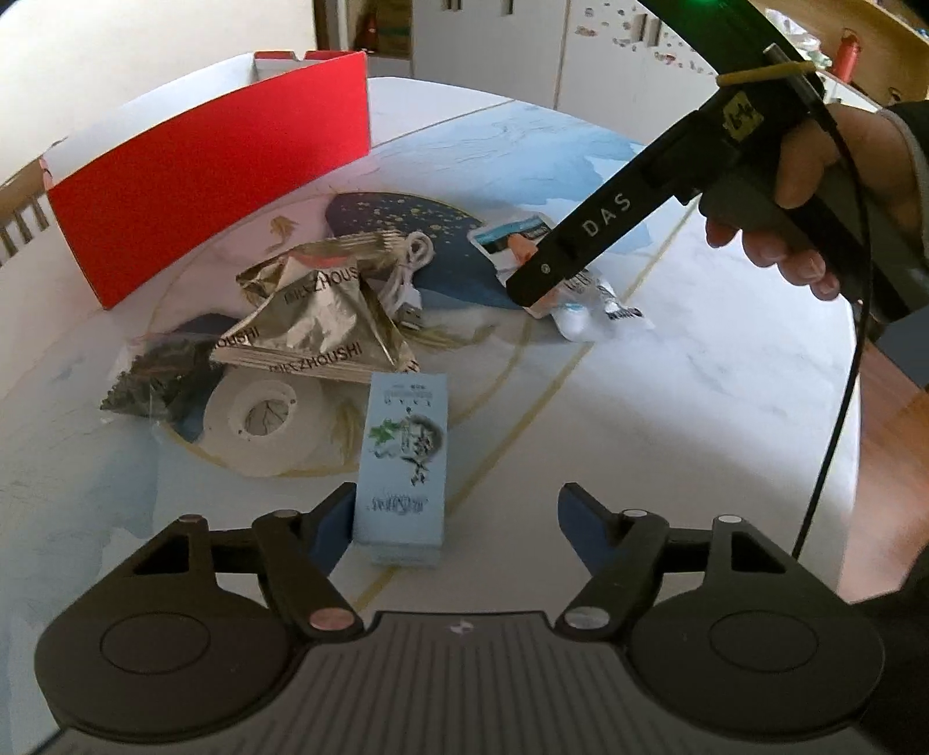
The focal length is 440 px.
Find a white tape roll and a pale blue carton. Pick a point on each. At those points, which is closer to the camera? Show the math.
White tape roll: pixel (262, 420), depth ≈ 19.3 cm
Pale blue carton: pixel (401, 467), depth ≈ 14.6 cm
Compare the depths: 14.6 < 19.3
Answer: pale blue carton
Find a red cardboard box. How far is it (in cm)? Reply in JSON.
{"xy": [198, 153], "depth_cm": 23.7}
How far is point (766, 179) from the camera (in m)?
0.130
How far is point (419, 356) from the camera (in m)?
0.224
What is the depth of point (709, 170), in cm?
13.1
